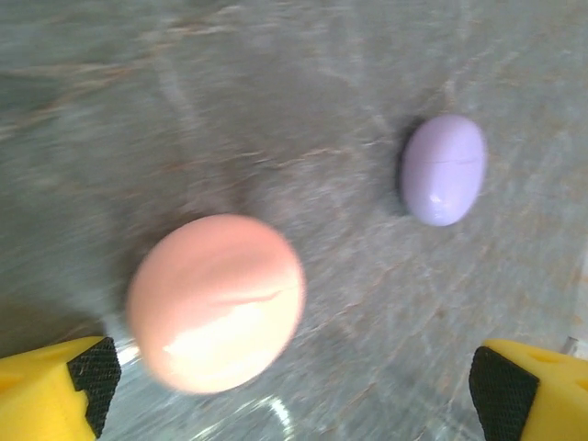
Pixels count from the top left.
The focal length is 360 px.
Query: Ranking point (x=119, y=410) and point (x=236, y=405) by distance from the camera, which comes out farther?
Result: Point (x=236, y=405)
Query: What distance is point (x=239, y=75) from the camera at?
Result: 0.102 m
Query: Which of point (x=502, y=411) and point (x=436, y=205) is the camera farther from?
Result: Point (x=436, y=205)
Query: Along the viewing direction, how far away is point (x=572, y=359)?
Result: 0.076 m
